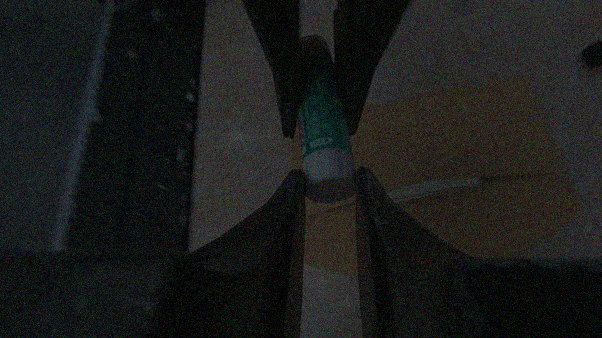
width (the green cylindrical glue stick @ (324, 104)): 1.7 cm
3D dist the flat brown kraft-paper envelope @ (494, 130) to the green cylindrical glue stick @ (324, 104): 22.6 cm
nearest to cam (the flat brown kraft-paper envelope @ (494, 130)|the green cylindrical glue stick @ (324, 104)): the green cylindrical glue stick
